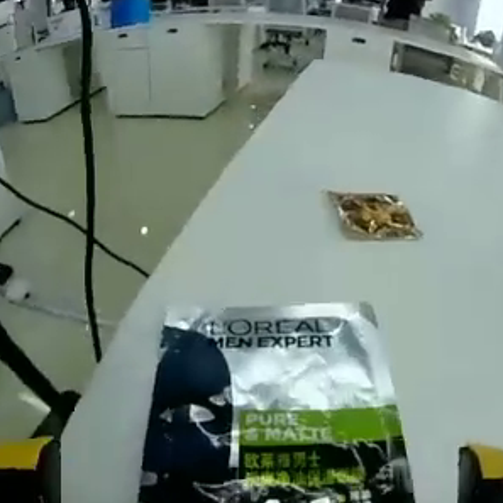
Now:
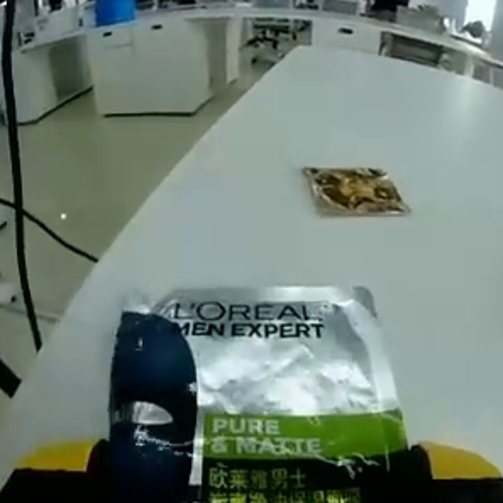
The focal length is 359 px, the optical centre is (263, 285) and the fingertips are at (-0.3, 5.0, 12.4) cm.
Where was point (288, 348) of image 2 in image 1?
[304, 356]
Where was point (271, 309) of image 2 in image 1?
[290, 324]
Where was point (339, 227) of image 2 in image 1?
[359, 251]
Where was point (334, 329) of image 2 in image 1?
[342, 339]
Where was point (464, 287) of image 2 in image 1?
[463, 304]
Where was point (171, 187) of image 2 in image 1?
[208, 209]
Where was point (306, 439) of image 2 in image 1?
[320, 428]
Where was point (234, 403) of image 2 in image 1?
[262, 402]
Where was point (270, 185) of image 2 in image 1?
[296, 209]
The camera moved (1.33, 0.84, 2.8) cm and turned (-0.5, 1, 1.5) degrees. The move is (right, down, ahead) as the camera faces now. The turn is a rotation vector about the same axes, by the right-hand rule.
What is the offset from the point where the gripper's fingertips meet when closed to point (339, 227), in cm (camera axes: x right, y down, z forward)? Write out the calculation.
In image 1: (359, 251)
Lens distortion: small
Corrected for the turn = (359, 251) rotated by (0.5, -1, -1.5) degrees = (351, 246)
Parallax in y = 246 - 227 = 19 px
Pixels from centre = 246 - 285 = -39 px
Depth = (focal length * move down - pixels from centre * move ahead) / parallax = (359 * 0.84 - (-39) * 2.8) / 19 = (301.56 - (-109.2)) / 19 = 410.76 / 19 = 21.6 cm
Right of the camera ~ 4.7 cm
Down from the camera ~ -3.6 cm
From the fingertips = (right, down, depth) - fingertips = (4.7, -3.6, 21.6) - (-0.3, 5.0, 12.4) = (5.0, -8.6, 9.2) cm
Between the fingers? no
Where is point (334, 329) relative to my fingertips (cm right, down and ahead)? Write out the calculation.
In image 1: (342, 339)
Lens distortion: too large to triangulate
Estimated depth ~ 16.2 cm
Right of the camera = (x - centre x) * depth / focal length = (334 - 263) * 16.2 / 359 = 3.2 cm
Down from the camera = (y - centre y) * depth / focal length = (329 - 285) * 16.2 / 359 = 2.0 cm
From the fingertips = (right, down, depth) - fingertips = (3.2, 2.0, 16.2) - (-0.3, 5.0, 12.4) = (3.5, -3.0, 3.8) cm
Between the fingers? no
